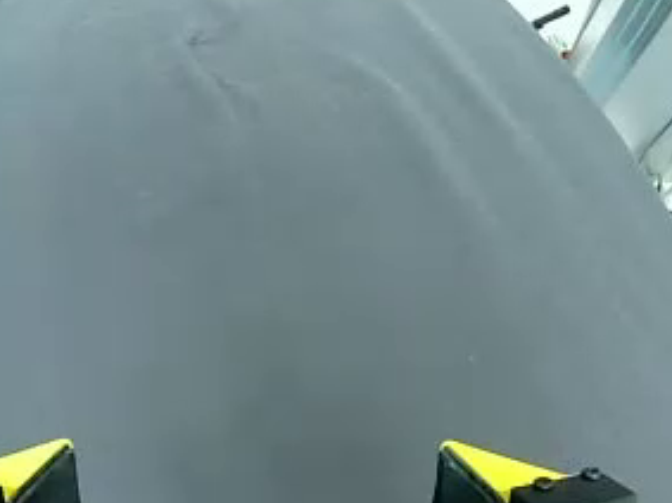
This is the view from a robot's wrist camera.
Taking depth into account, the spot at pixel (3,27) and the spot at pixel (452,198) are 46.2 centimeters apart.
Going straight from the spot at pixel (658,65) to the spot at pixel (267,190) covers 65.3 centimeters.
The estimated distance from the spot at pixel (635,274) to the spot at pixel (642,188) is 9.7 centimeters.
